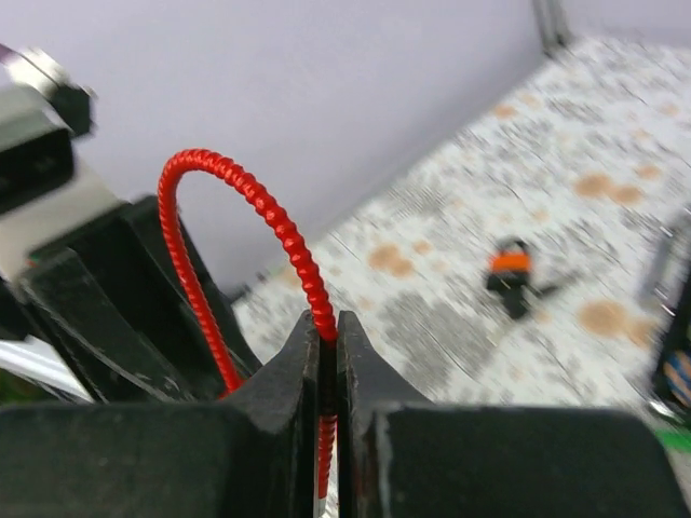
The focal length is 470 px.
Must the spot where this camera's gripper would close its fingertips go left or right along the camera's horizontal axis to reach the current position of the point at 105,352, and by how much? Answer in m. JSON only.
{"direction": "left", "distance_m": 0.089}

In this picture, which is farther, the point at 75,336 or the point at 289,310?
the point at 289,310

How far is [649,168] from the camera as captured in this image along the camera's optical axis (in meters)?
0.524

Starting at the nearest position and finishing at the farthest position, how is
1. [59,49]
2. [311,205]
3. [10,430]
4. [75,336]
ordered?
[10,430]
[75,336]
[59,49]
[311,205]

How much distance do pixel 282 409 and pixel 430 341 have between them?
17.96 inches

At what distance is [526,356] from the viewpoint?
1.477ft

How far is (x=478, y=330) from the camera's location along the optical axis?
1.621ft

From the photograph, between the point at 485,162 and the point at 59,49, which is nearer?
the point at 59,49

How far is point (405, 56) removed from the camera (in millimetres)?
735

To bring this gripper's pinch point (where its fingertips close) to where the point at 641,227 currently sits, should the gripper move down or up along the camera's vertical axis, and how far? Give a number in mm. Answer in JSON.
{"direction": "up", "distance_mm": 52}

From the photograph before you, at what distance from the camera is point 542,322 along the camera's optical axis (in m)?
0.466

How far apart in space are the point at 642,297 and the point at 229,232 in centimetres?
57.7

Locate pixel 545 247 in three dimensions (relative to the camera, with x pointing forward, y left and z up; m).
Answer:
(0.523, -0.222, 0.013)

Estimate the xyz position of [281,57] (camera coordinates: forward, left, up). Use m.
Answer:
(0.663, 0.092, 0.286)

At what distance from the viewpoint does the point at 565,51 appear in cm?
75.3

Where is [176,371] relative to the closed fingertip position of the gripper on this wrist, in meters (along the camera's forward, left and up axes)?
(0.038, 0.063, -0.026)

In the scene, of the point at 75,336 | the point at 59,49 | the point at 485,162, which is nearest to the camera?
the point at 75,336

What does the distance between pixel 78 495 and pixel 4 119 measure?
0.576ft

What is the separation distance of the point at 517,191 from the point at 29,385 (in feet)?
2.823

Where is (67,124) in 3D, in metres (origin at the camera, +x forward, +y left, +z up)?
(0.181, 0.110, 0.053)

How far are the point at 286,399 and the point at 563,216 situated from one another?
1.745 feet

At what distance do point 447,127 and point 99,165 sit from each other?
564 mm

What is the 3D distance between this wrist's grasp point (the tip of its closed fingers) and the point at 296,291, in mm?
535

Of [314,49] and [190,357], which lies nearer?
[190,357]

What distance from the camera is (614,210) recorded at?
51.0 cm

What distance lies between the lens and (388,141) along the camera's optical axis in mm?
797

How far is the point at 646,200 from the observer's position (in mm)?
500
